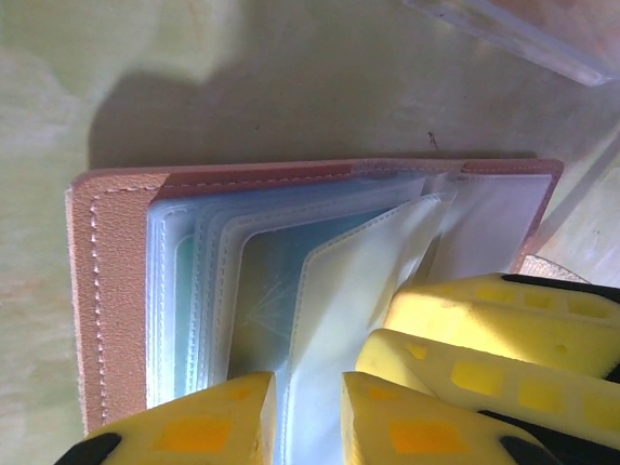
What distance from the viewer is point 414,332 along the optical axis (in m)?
0.130

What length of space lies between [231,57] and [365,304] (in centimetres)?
6.5

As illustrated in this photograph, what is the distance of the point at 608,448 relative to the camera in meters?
0.071

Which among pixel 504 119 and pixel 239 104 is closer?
pixel 239 104

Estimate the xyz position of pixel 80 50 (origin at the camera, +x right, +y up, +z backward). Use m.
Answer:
(-0.034, 0.027, -0.062)

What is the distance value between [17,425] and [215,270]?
54 mm

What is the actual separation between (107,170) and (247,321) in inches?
1.48

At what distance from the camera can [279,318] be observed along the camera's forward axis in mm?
88

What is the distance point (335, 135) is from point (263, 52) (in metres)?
0.026

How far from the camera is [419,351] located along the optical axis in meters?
0.099

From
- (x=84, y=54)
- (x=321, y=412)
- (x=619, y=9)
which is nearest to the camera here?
(x=84, y=54)

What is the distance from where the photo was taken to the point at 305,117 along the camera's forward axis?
9.1 cm

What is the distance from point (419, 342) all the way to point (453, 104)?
0.210 ft

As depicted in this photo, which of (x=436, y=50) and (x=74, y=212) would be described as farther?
(x=436, y=50)

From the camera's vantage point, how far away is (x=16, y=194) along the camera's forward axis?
2.60 inches

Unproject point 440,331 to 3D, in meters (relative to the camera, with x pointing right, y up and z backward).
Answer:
(0.039, -0.029, -0.126)

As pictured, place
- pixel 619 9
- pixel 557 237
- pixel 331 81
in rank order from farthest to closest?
pixel 557 237, pixel 619 9, pixel 331 81

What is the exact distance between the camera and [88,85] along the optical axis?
65 mm

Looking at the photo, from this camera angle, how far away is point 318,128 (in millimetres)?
94

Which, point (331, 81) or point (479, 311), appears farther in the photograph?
point (479, 311)

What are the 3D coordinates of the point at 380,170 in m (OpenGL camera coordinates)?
(0.017, 0.015, -0.106)

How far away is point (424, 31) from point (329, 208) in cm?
4.9

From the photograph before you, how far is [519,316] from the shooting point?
0.379 feet
